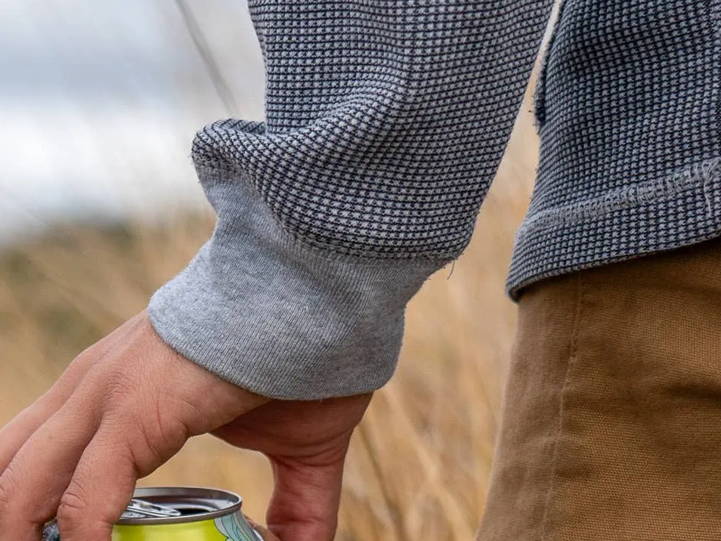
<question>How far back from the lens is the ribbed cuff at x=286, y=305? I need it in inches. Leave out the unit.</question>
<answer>34.5</answer>
